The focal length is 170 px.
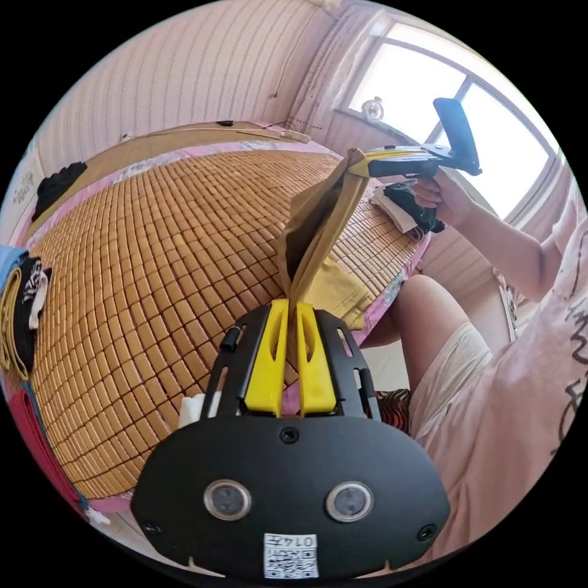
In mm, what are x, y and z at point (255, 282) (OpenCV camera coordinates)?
(-70, -32, 295)

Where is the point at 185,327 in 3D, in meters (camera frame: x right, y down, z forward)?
(-0.165, 0.039, 0.225)

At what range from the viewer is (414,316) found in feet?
1.210

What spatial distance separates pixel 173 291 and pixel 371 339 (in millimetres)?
597

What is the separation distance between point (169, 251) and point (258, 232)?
191mm

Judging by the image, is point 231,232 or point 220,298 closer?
point 220,298

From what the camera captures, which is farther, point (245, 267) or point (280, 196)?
point (280, 196)

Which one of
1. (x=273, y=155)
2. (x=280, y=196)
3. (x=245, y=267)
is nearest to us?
(x=245, y=267)

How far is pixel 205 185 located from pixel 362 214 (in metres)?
0.522

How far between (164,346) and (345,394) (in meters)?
0.256

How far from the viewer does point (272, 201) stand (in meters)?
0.432

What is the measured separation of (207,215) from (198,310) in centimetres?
24.7

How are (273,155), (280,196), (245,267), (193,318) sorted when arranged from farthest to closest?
(273,155) → (280,196) → (245,267) → (193,318)

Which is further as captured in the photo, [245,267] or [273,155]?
[273,155]

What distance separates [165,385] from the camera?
0.181m

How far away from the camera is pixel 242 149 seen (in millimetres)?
618

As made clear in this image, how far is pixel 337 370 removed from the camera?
2.89 inches

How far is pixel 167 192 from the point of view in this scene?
35.3 cm

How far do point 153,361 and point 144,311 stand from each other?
3.26 inches

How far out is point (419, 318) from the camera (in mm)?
352

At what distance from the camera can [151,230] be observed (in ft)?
0.925

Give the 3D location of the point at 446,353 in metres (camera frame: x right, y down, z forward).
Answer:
(0.295, 0.102, 0.252)

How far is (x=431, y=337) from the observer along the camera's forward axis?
30.1 centimetres
